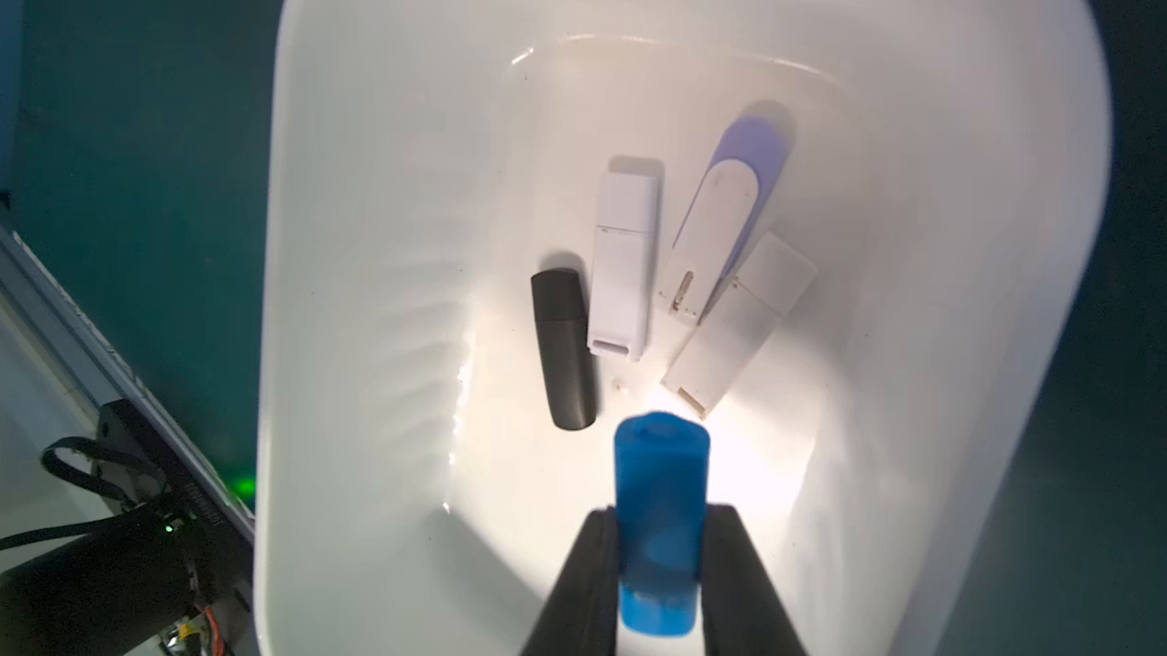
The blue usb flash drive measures 15 millimetres across.
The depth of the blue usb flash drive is 83 millimetres.
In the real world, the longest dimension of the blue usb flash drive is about 41 millimetres.
